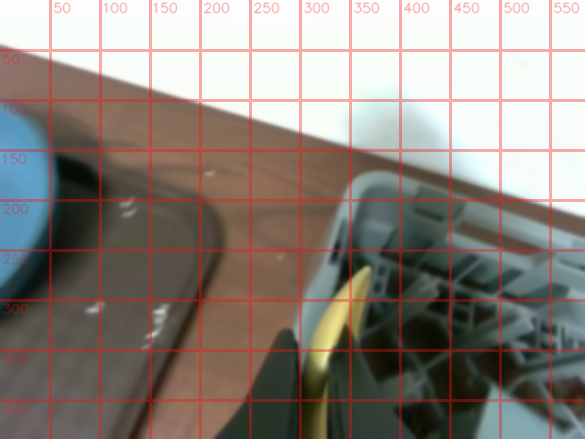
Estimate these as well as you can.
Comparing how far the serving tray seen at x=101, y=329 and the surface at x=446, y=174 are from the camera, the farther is the surface at x=446, y=174.
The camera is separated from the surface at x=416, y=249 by 280 millimeters.
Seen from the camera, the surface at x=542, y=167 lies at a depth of 324 millimeters.
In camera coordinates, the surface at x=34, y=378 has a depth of 252 millimeters.
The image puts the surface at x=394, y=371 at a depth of 266 millimeters.
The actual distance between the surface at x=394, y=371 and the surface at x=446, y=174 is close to 190 millimeters.
